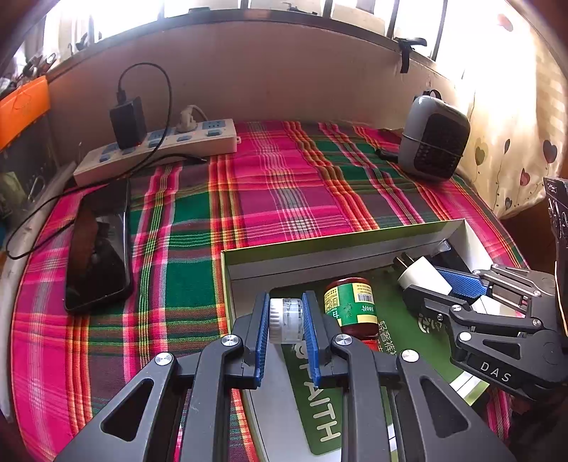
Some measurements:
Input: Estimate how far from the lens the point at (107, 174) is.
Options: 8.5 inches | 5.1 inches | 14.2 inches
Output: 8.5 inches
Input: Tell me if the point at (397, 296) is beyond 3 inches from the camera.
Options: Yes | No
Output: Yes
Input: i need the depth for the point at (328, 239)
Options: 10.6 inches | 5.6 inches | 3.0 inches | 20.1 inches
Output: 5.6 inches
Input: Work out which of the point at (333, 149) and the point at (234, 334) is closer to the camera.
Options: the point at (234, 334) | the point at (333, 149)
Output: the point at (234, 334)
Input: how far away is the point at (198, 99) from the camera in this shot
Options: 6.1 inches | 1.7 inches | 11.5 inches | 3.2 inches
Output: 11.5 inches
